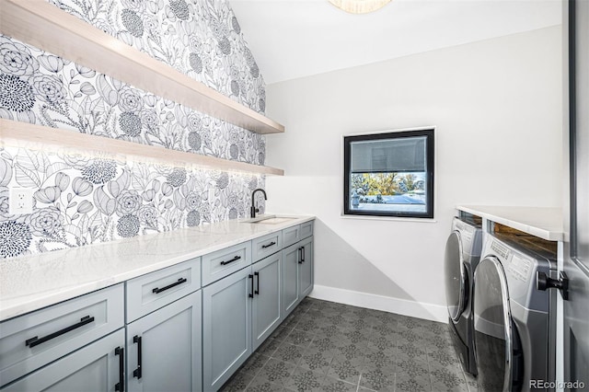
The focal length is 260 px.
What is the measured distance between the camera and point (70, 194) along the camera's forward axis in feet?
4.35

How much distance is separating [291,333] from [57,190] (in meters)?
1.87

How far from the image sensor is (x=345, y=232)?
8.98ft

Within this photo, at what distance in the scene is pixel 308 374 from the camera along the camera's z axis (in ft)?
5.52

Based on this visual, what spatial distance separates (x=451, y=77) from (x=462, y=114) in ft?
1.18

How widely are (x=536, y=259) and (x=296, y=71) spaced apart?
271 centimetres

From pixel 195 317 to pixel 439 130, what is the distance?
2.45m

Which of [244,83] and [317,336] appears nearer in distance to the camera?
[317,336]

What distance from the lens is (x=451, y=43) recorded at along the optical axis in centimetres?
231

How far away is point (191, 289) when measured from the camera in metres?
1.27

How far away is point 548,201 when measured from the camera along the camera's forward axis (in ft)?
6.72

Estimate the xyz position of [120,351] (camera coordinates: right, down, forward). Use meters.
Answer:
(-0.64, 0.58, 0.94)

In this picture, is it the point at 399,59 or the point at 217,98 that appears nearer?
the point at 217,98

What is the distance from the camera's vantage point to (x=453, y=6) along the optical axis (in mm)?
2111

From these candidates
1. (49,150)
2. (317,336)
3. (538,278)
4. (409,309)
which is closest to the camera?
(538,278)

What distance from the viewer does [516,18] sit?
208cm

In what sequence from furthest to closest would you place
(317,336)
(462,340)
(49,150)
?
1. (317,336)
2. (462,340)
3. (49,150)

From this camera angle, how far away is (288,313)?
2.24 m

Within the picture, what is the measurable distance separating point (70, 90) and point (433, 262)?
2929 millimetres

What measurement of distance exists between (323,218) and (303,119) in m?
1.16

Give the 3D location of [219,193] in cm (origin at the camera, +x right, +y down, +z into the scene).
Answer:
(-70, -2, 240)

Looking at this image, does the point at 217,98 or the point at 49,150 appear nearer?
the point at 49,150

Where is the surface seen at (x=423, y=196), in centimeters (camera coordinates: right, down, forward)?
(124, 0, 245)
